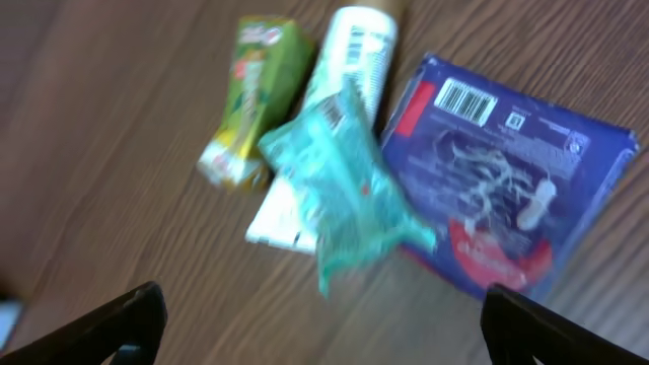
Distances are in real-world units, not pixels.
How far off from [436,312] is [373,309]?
4.9 centimetres

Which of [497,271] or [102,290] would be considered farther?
[102,290]

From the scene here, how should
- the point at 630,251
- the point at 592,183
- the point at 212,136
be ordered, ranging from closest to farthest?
the point at 592,183, the point at 630,251, the point at 212,136

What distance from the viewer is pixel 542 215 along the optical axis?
0.18 m

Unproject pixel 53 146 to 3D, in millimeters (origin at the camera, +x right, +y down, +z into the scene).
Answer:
(-303, -39, 368)

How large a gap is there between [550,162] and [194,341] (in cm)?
32.7

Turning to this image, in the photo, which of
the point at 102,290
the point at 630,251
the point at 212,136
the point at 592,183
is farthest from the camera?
the point at 102,290

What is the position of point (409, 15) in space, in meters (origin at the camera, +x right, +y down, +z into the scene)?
(0.070, -0.132, 0.261)

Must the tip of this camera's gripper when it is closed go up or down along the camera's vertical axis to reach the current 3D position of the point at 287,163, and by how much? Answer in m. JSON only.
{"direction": "up", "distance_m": 0.047}

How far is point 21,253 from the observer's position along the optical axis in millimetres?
380

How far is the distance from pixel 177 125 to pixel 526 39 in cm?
30.6

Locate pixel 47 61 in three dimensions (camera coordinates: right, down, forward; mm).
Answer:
(-312, -136, 370)

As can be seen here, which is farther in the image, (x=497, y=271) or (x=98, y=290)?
(x=98, y=290)

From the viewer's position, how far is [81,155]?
35.6 cm

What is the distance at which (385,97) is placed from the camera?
0.27m

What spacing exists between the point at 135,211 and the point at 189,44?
17.6 cm

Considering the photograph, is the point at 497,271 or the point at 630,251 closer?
the point at 497,271

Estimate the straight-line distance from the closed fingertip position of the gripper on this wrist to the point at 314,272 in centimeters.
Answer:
19.2

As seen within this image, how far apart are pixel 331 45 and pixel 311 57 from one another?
39 mm

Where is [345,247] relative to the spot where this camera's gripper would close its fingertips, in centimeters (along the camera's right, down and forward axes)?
(1.4, 0.5, 9.9)

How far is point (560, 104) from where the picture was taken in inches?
9.11

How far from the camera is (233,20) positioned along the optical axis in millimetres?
306

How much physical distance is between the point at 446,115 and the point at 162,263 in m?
0.29

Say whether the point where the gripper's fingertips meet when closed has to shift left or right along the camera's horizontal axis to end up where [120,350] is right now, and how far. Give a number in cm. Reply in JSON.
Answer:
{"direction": "left", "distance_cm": 4.9}

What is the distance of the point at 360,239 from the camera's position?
192 mm

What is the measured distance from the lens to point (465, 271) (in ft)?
0.64

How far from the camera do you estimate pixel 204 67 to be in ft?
1.03
